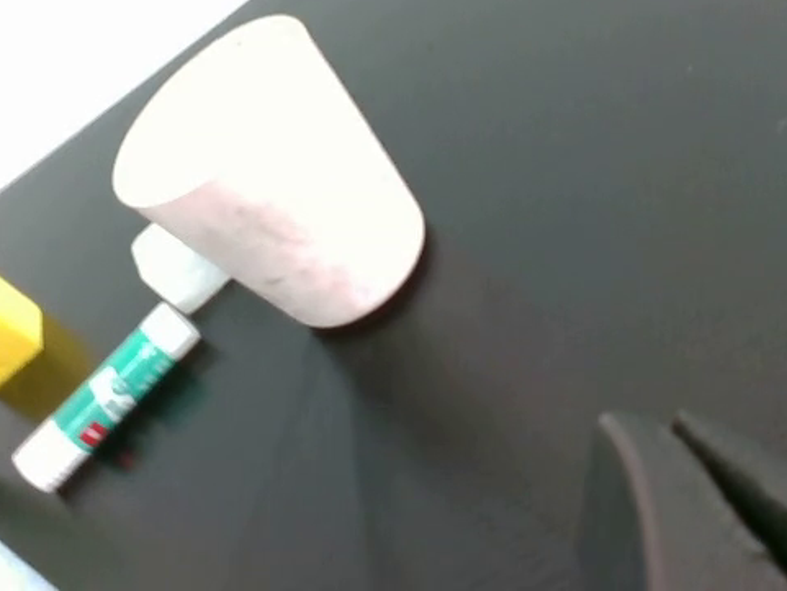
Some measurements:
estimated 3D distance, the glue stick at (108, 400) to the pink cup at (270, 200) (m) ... 0.124
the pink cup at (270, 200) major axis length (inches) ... 3.8
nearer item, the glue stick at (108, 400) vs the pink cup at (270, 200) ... pink cup
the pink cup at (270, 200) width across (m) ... 0.060
